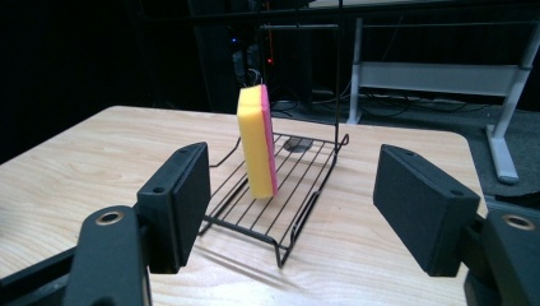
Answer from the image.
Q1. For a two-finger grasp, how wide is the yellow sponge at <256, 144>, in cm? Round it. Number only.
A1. 3

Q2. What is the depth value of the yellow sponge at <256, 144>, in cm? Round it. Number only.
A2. 28

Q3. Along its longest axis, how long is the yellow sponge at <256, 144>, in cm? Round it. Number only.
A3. 13

